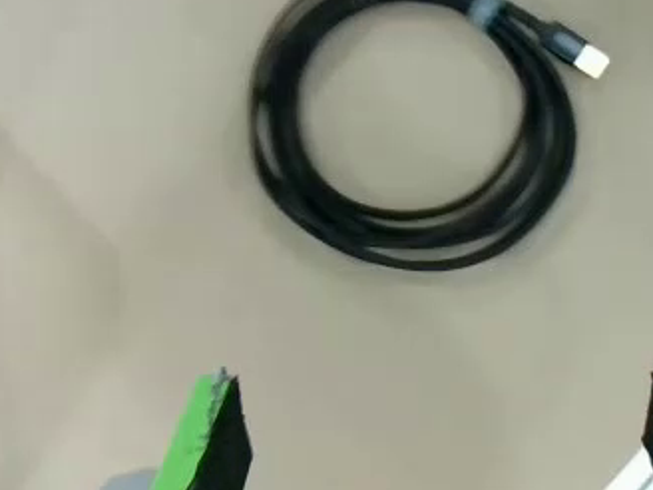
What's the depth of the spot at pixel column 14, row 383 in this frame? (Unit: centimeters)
about 38.0cm
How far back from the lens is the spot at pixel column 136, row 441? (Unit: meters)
about 0.367m
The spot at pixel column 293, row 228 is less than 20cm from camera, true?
no
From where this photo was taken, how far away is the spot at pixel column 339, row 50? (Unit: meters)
about 0.360m
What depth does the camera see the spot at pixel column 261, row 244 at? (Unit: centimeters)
about 36.0cm
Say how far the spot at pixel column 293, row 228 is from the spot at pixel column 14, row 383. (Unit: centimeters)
about 18.5cm
